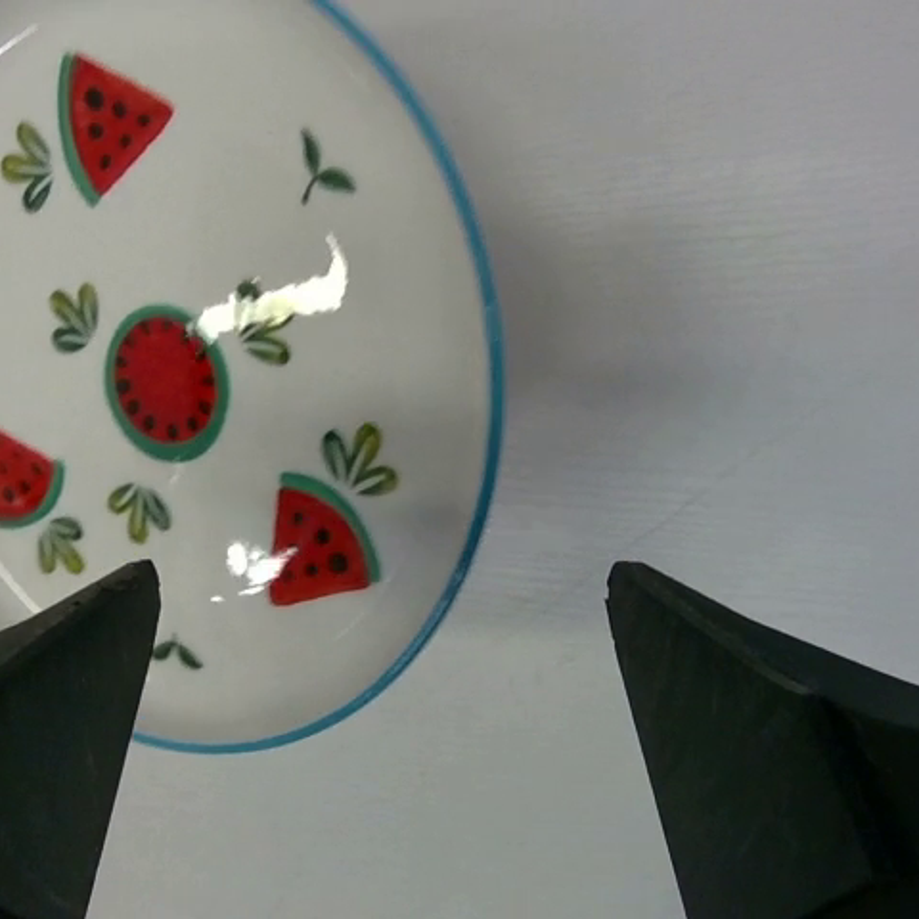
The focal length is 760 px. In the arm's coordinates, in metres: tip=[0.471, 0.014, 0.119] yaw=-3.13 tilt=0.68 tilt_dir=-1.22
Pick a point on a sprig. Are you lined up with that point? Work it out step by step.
Sprig: at (27, 167)
Spot straight below the gripper: (428, 517)
Error right in the picture ≈ -0.121 m
Error up in the picture ≈ 0.094 m
Picture right, in the arm's axes = (cos(yaw), sin(yaw)) = (cos(-3.13), sin(-3.13)) = (-1.000, -0.012)
Picture up, in the arm's axes = (-sin(yaw), cos(yaw)) = (0.012, -1.000)
Move = error right × picture right + error up × picture up = -0.121 × (-1.000, -0.012) + 0.094 × (0.012, -1.000) = (0.122, -0.093) m
Target = tip + move = (0.471, 0.014) + (0.122, -0.093) = (0.593, -0.079) m
Length of the move = √(0.122² + (-0.093)²) = 0.153 m
Lined up (within 0.02 m)? 0.153 ≥ 0.02, so no
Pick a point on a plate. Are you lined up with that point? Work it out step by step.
Plate: at (163, 311)
Spot straight below the gripper: (428, 517)
Error right in the picture ≈ -0.077 m
Error up in the picture ≈ 0.053 m
Picture right, in the arm's axes = (cos(yaw), sin(yaw)) = (cos(-3.13), sin(-3.13)) = (-1.000, -0.012)
Picture up, in the arm's axes = (-sin(yaw), cos(yaw)) = (0.012, -1.000)
Move = error right × picture right + error up × picture up = -0.077 × (-1.000, -0.012) + 0.053 × (0.012, -1.000) = (0.078, -0.052) m
Target = tip + move = (0.471, 0.014) + (0.078, -0.052) = (0.549, -0.038) m
Length of the move = √(0.078² + (-0.052)²) = 0.094 m
Lined up (within 0.02 m)? 0.094 ≥ 0.02, so no
